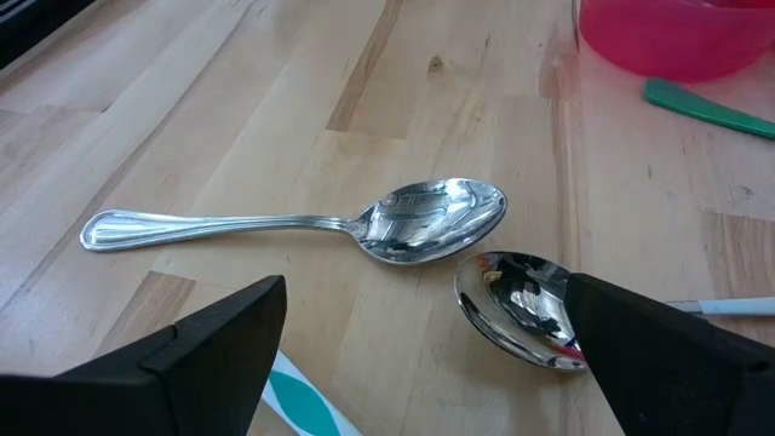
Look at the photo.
Prompt: Is the metal spoon at (434, 216) less than 1 inch away from the gripper tips or not? True or false?
Response: False

